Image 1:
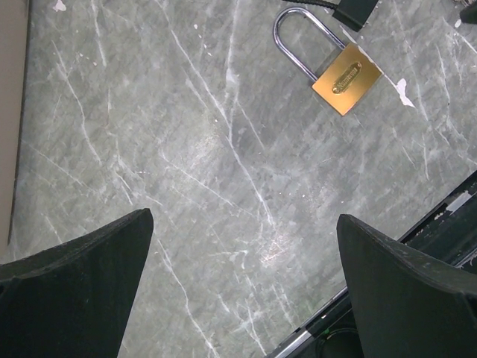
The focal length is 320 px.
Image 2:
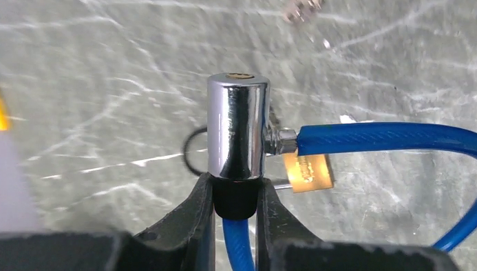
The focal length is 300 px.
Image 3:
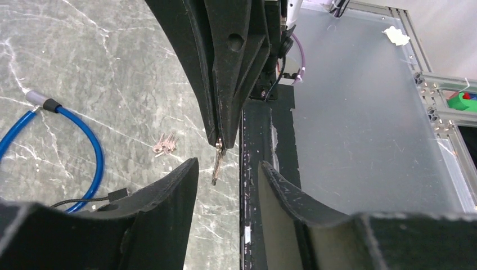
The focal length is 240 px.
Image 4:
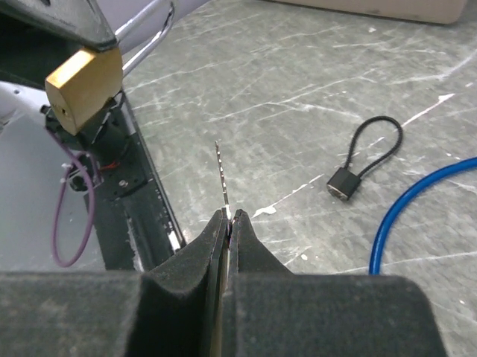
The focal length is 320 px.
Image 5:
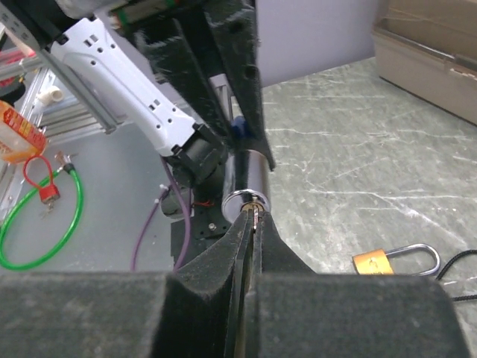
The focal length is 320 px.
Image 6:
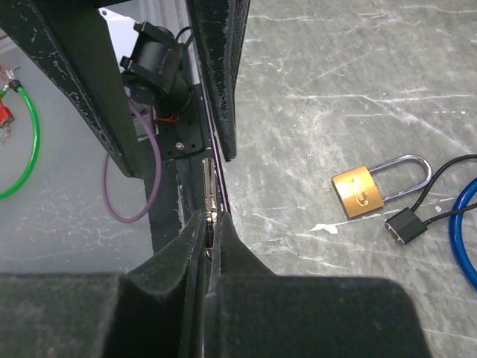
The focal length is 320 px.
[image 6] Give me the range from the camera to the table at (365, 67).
0.463 m

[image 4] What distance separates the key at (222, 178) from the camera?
0.476 m

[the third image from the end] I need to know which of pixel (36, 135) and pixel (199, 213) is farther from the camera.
pixel (36, 135)

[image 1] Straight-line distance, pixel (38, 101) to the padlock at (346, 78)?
0.322 m

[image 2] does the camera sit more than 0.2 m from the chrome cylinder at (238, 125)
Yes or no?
no

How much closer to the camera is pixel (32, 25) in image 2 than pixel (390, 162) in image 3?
0.091 m

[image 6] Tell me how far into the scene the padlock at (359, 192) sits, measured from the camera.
0.413 m

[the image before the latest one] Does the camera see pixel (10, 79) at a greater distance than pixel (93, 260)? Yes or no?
yes

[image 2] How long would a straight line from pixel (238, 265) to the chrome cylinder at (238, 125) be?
0.060 m

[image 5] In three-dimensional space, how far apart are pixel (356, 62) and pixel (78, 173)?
0.674 m

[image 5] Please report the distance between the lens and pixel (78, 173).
0.754 m

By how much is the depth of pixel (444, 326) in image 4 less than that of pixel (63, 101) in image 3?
0.155 m

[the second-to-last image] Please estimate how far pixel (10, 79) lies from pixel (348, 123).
1.143 m

